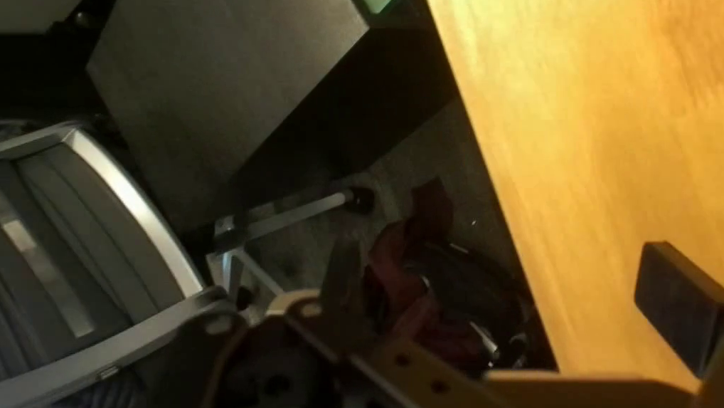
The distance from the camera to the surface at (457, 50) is 206 millimeters.
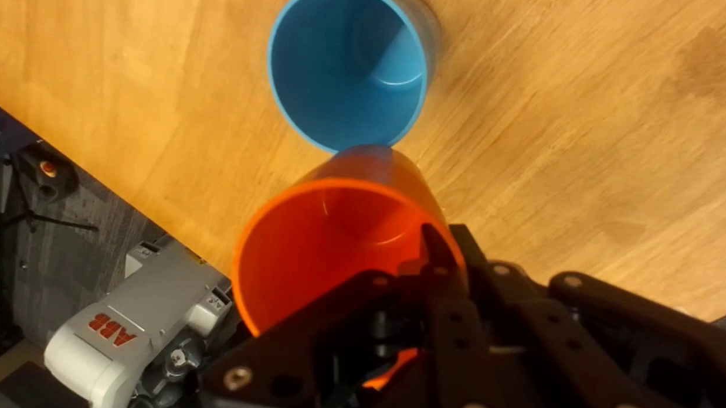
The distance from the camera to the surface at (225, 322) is 1590 millimeters.
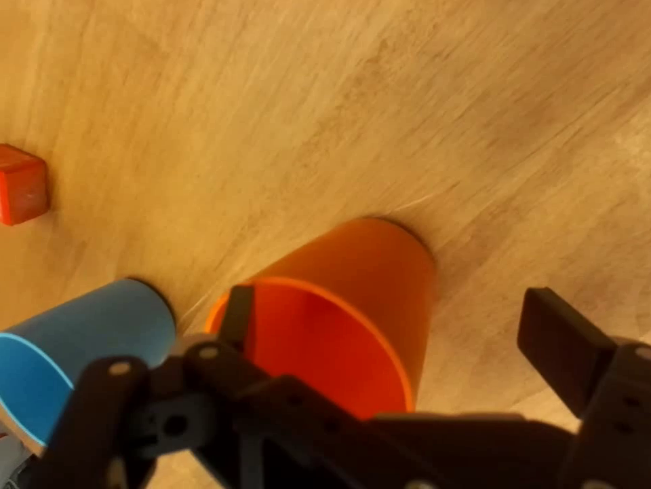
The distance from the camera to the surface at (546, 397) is 226 millimeters.
